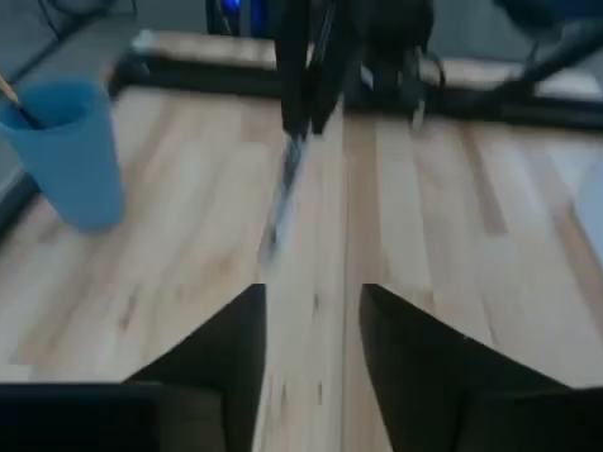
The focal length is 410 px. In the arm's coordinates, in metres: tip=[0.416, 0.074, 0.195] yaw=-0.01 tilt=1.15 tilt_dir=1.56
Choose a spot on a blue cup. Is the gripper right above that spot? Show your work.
Blue cup: pixel (66, 152)
Where the gripper would land: below the picture
Offset right in the picture ~ -0.179 m
Offset up in the picture ~ 0.203 m
Picture right, in the arm's axes = (cos(yaw), sin(yaw)) = (cos(-0.01), sin(-0.01)) = (1.000, -0.010)
Picture up, in the arm's axes = (-sin(yaw), cos(yaw)) = (0.010, 1.000)
Move = offset right * picture right + offset up * picture up = -0.179 * (1.000, -0.010) + 0.203 * (0.010, 1.000) = (-0.177, 0.205) m
New position = tip + move = (0.416, 0.074) + (-0.177, 0.205) = (0.239, 0.279) m
Length of the move = sqrt((-0.177)**2 + 0.205**2) = 0.271 m
Lined up (within 0.02 m)? 0.271 >= 0.02, so no
